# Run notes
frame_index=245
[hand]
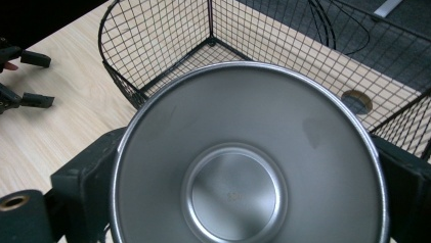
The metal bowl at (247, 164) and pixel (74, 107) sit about 0.379m from each other.
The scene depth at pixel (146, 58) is 0.417m.
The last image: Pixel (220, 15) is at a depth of 0.466m.
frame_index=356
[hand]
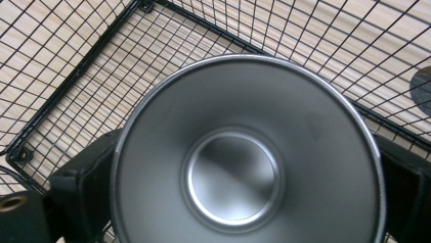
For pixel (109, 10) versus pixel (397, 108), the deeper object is pixel (109, 10).
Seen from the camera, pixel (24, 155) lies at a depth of 0.191m.
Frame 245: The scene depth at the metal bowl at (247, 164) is 0.094m.
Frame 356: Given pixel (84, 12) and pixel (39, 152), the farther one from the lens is pixel (84, 12).
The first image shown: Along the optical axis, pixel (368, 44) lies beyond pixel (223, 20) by 0.742m.
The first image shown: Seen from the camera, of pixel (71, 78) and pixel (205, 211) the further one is pixel (71, 78).
